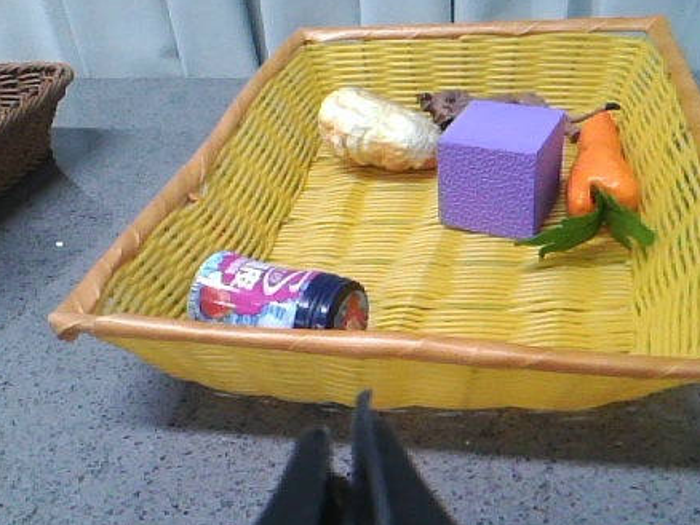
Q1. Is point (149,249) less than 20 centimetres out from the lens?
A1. No.

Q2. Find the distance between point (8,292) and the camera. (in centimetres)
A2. Looks like 48.5 centimetres.

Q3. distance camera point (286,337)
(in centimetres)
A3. 31.2 centimetres.

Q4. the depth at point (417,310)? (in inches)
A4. It's about 16.7 inches away.

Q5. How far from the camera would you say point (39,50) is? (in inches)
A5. I'd say 33.8 inches.

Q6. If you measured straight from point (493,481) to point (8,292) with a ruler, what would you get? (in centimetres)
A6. Just about 32.0 centimetres.

